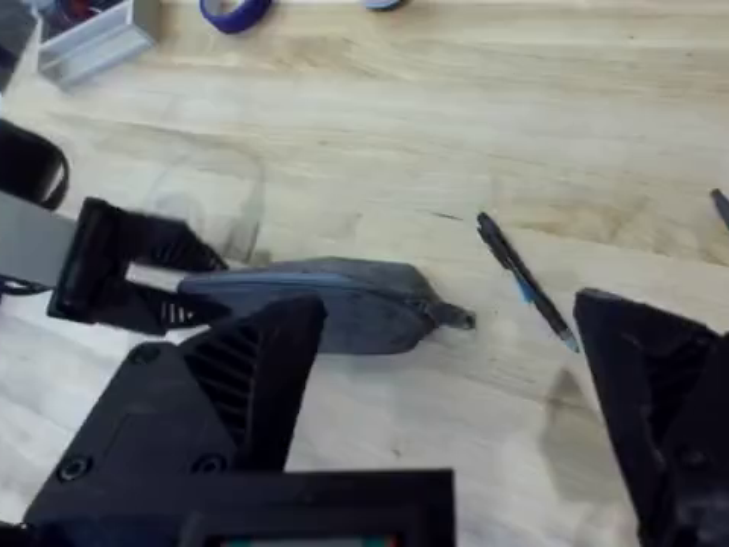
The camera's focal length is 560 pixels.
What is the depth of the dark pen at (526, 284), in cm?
48.2
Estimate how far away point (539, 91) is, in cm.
51.5
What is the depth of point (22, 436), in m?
0.635
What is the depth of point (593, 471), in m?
0.410
